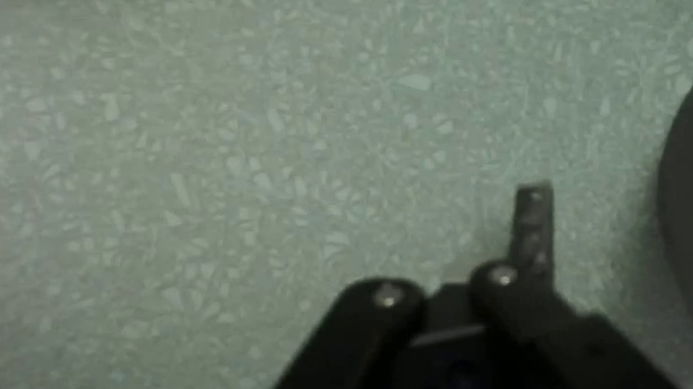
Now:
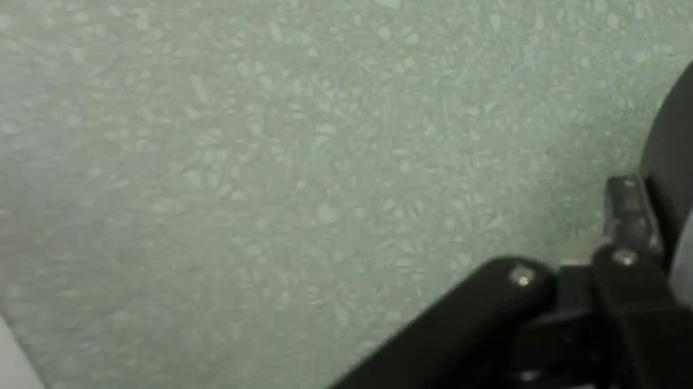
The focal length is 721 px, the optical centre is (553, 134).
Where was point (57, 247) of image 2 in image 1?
[8, 381]
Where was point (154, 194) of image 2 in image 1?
[126, 319]
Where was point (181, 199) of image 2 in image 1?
[158, 325]
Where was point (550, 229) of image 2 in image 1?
hidden
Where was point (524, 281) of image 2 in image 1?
on the gripper
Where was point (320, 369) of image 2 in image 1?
out of view
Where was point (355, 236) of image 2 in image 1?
hidden
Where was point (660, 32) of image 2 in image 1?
out of view
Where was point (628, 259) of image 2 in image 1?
on the gripper
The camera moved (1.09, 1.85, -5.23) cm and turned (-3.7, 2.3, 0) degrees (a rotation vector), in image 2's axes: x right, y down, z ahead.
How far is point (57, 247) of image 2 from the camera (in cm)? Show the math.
Match in image 1: (8, 381)
Lens distortion: small
Without the rotation = (8, 381) rotated by (3.7, -2.3, 0) degrees = (-27, 337)
Disparity in y = 337 - 247 = 90 px
Pixels from centre = 337 - 134 = 203 px
Depth = (focal length × move down - pixels from centre × move ahead) / disparity = (721 × 1.85 - 203 × (-5.23)) / 90 = (1333.85 - (-1061.69)) / 90 = 2395.54 / 90 = 26.6 cm
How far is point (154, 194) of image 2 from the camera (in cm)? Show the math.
Match in image 1: (126, 319)
Lens distortion: small
Without the rotation = (126, 319) rotated by (3.7, -2.3, 0) degrees = (93, 274)
Disparity in y = 274 - 194 = 80 px
Pixels from centre = 274 - 134 = 140 px
Depth = (focal length × move down - pixels from centre × move ahead) / disparity = (721 × 1.85 - 140 × (-5.23)) / 80 = (1333.85 - (-732.2)) / 80 = 2066.05 / 80 = 25.8 cm
